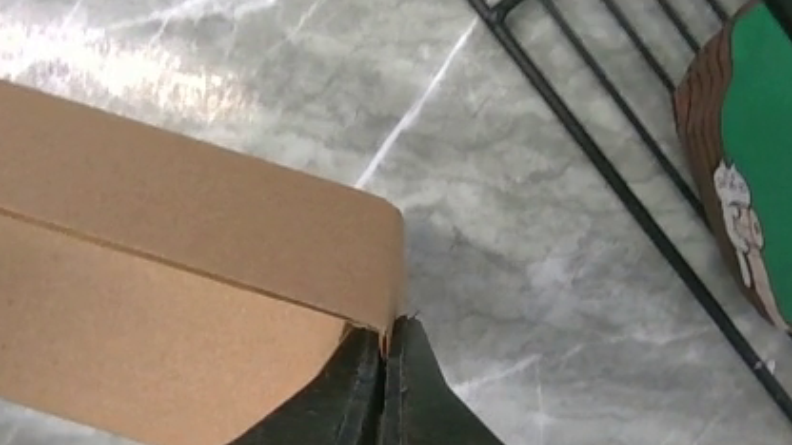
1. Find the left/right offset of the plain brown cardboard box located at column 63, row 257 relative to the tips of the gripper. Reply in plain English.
Measured left/right from the fingertips, the plain brown cardboard box sits 0.064 m to the left.
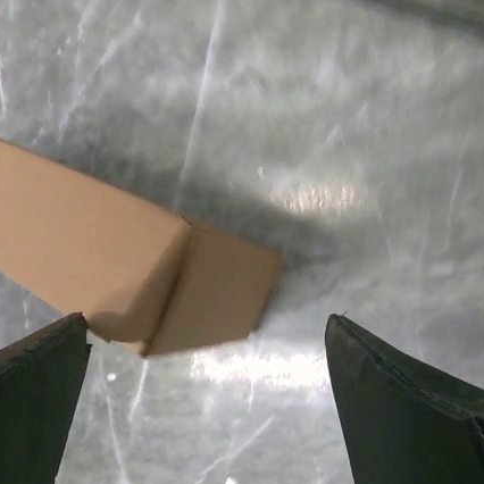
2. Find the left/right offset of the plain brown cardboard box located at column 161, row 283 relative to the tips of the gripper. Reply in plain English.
Measured left/right from the fingertips, the plain brown cardboard box sits 0.015 m to the left.
